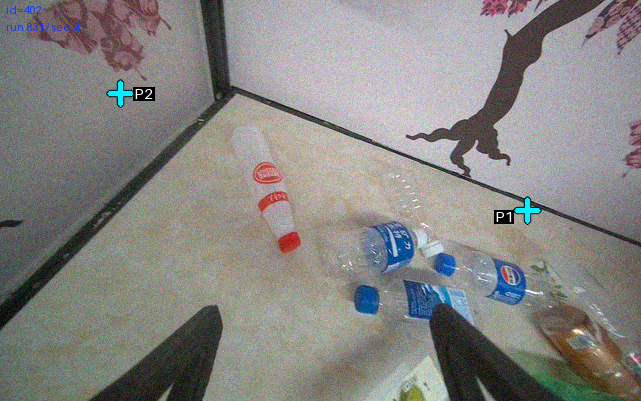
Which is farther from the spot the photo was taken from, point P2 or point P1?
Point P1, by depth.

